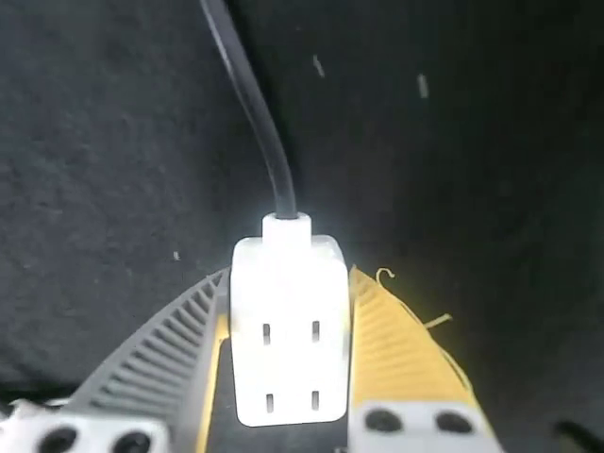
The direct distance between the white plug seen at (x=290, y=304) and the black cloth seen at (x=466, y=189) works out to 2 inches.
